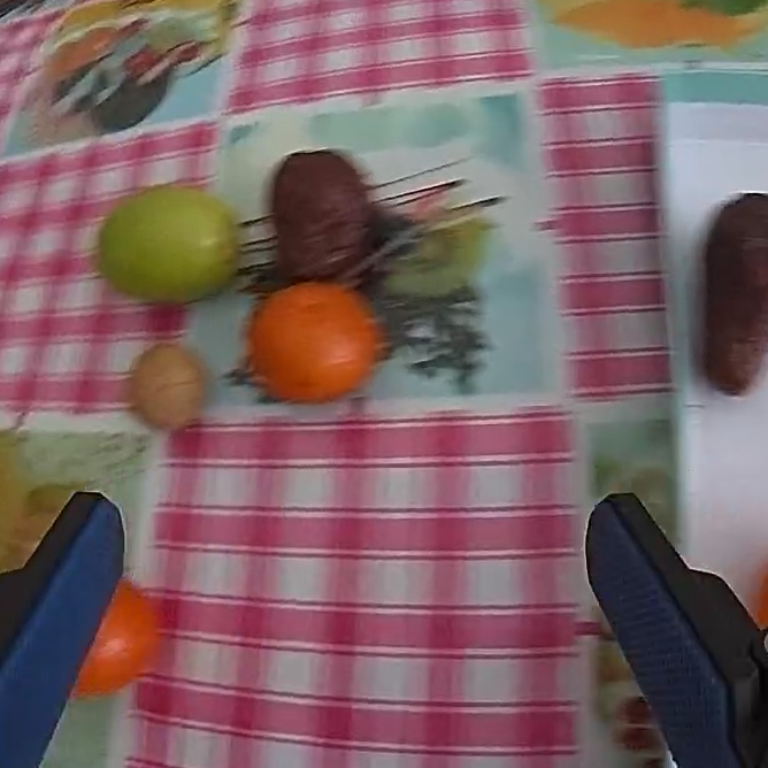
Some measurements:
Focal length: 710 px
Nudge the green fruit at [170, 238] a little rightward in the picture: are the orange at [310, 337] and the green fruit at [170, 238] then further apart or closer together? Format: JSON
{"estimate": "closer together"}

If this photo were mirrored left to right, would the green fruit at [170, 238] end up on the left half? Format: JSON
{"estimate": "no"}

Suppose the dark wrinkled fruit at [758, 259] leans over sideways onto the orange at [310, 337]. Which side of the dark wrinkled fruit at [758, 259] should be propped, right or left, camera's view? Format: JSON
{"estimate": "left"}

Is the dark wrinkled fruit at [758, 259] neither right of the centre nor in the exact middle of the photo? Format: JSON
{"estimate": "no"}

